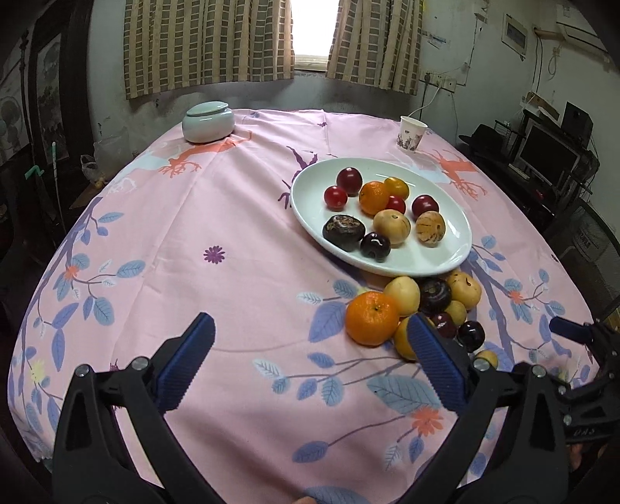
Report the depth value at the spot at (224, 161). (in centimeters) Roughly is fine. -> 42
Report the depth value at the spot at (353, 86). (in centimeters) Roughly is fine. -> 102
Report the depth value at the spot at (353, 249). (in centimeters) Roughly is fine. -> 26
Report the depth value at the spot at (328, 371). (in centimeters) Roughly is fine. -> 17
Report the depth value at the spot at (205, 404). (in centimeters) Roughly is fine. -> 14
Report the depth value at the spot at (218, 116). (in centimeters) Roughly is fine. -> 48
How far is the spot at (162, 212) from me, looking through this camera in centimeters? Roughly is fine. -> 30
